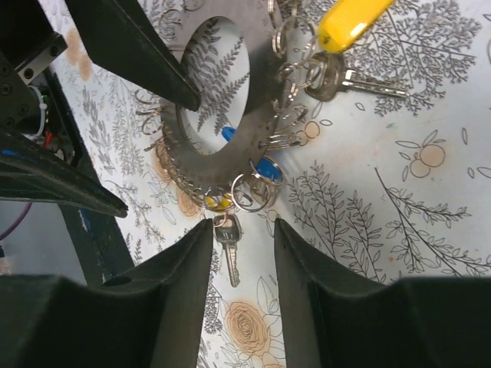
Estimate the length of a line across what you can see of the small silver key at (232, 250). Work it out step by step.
Actual span ≈ 4.9 cm
Edge pixels: (223, 214), (240, 281)
Apparent span = √((240 - 223)² + (281 - 214)²) = 69 px
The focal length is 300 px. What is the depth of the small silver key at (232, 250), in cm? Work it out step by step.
Depth = focal length × actual span / apparent span = 300 × 4.9 / 69 = 21.3 cm
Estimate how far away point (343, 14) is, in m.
0.146
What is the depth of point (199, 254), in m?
0.107
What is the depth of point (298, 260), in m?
0.091
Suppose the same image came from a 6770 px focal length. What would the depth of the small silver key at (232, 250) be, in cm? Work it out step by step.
Depth = focal length × actual span / apparent span = 6770 × 4.9 / 69 = 480.8 cm
